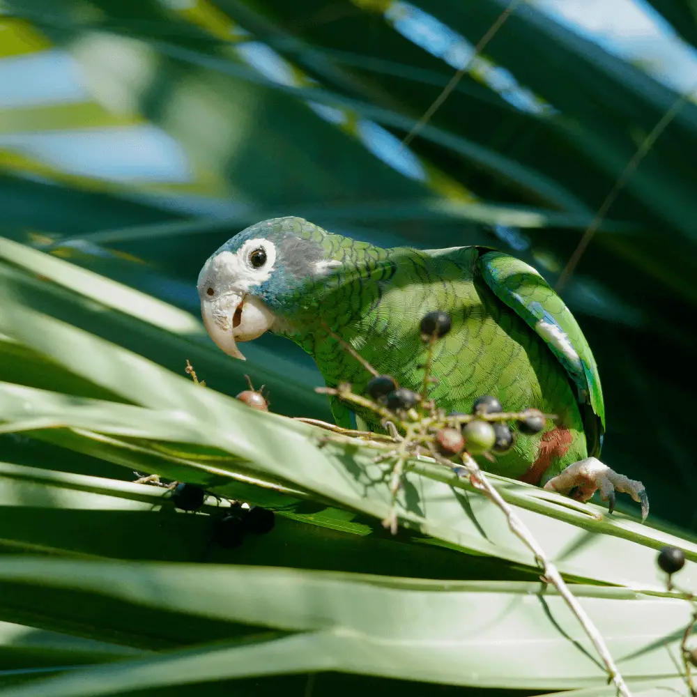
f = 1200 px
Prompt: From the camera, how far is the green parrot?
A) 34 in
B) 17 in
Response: B)

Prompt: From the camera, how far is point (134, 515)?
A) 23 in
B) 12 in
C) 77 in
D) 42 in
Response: B)

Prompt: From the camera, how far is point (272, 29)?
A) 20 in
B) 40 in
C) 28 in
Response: A)

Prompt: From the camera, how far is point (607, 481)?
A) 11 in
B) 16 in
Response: B)

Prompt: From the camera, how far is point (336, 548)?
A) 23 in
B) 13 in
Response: B)

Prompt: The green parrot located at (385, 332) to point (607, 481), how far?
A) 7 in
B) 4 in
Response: B)

